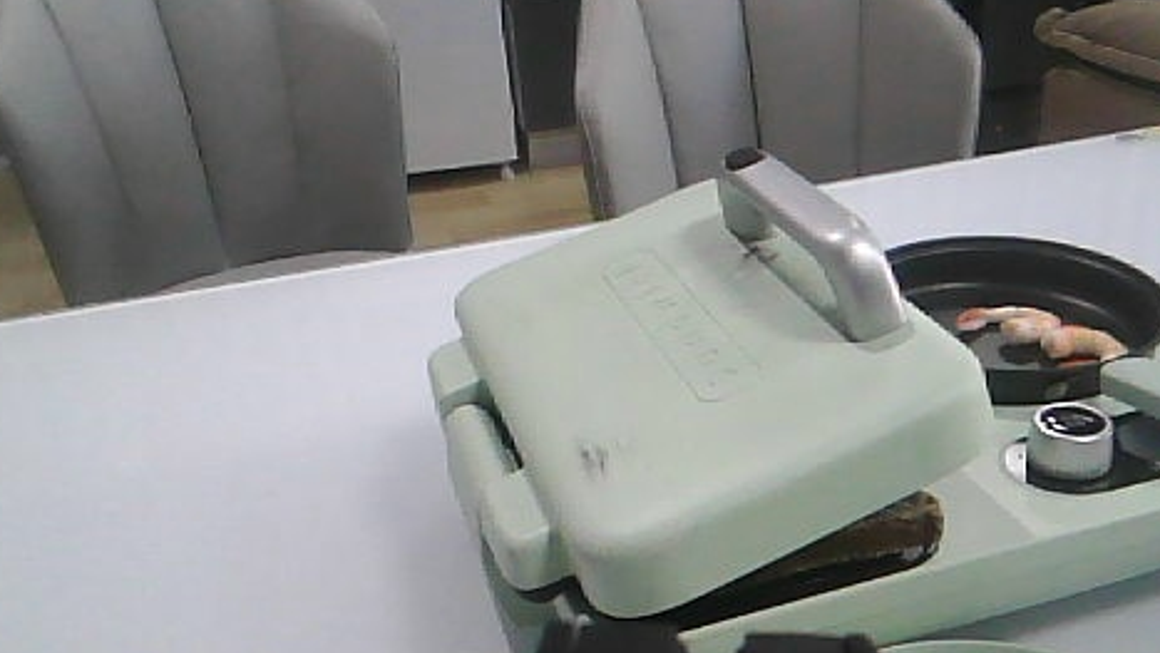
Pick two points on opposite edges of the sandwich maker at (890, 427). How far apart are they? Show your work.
Actual span ≈ 17.4 cm
Edge pixels: (826, 194), (946, 627)
Span in the image = √((946 - 826)² + (627 - 194)²) = 449 px
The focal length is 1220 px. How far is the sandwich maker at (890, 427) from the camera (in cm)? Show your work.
Distance = focal length · actual span / span in the image = 1220 · 17.4 / 449 = 47.3 cm
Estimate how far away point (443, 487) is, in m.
0.624
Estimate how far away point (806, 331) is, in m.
0.472
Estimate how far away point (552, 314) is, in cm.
54.2
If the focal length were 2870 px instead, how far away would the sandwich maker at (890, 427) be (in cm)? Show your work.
Distance = focal length · actual span / span in the image = 2870 · 17.4 / 449 = 111.2 cm
